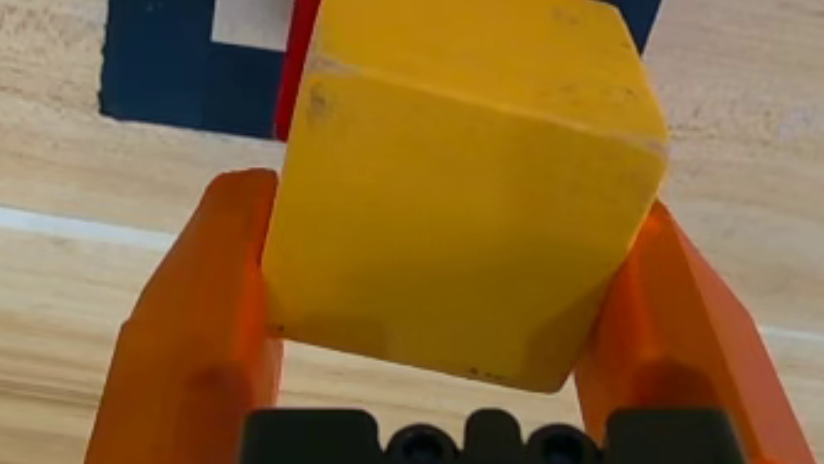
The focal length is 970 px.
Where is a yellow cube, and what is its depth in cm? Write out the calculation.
Location: (477, 154)
Edges: (292, 133), (645, 216)
Apparent size = sqrt((645 - 292)^2 + (216 - 133)^2) = 363 px
True size: about 4.2 cm
Distance = focal length * true size / apparent size = 970 * 4.2 / 363 = 11.2 cm
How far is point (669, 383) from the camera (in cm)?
10.3
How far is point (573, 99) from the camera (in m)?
0.11
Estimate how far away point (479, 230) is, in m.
0.12
